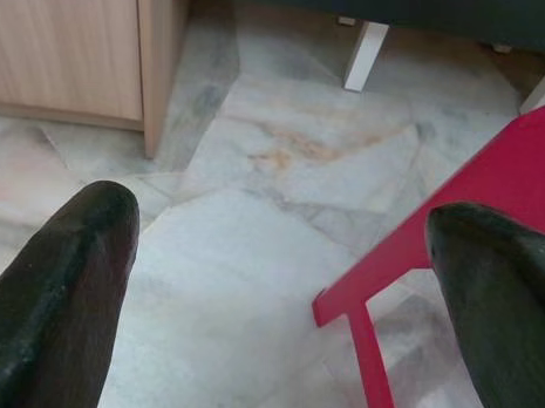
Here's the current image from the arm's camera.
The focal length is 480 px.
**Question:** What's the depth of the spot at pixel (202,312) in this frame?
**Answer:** About 649mm.

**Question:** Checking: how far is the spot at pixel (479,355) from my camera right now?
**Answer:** About 85mm.

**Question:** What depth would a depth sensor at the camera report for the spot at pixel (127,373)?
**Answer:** About 586mm.

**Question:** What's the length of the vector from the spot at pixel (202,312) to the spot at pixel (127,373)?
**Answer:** About 122mm.

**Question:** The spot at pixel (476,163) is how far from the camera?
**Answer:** About 387mm.

